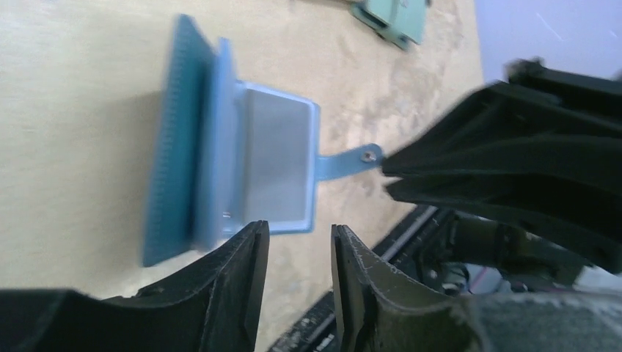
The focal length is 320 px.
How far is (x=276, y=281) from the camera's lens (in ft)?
0.775

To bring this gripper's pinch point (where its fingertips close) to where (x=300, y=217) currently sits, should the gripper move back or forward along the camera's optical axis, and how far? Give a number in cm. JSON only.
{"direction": "forward", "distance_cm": 8.5}

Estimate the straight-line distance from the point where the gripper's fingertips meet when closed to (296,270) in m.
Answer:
0.114

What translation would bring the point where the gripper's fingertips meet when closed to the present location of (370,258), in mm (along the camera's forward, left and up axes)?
(-51, -24, 0)

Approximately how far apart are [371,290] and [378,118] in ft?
0.914

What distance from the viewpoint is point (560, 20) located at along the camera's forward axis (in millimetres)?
494

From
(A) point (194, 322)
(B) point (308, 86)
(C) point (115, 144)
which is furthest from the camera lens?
(B) point (308, 86)

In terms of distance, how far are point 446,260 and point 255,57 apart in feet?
1.158

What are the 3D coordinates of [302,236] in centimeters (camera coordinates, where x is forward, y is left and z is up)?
(25.5, 1.0, -4.7)

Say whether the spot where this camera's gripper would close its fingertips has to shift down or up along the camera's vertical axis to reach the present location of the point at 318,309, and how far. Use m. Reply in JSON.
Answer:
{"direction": "down", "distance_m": 0.089}

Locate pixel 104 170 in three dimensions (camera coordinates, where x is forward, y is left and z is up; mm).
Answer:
(157, 105, 3)

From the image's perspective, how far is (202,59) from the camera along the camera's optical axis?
0.144 m

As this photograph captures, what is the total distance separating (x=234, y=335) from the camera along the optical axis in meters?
0.088

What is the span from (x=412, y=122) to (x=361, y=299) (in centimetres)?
34.7

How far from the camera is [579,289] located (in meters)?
0.334

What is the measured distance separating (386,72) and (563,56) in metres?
0.380

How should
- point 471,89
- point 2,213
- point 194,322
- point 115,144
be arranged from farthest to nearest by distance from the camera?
1. point 471,89
2. point 115,144
3. point 2,213
4. point 194,322

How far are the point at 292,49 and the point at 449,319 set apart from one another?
0.794 feet

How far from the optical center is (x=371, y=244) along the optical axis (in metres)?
0.325

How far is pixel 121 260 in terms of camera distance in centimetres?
16.3

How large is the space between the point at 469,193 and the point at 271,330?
0.168 metres

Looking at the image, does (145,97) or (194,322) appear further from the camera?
(145,97)

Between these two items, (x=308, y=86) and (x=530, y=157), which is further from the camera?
(x=308, y=86)

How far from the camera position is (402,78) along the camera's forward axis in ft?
1.194

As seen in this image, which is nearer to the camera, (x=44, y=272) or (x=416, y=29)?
(x=44, y=272)

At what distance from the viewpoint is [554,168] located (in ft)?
0.451

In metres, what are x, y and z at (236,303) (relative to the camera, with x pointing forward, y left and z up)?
(0.090, 0.022, -0.036)
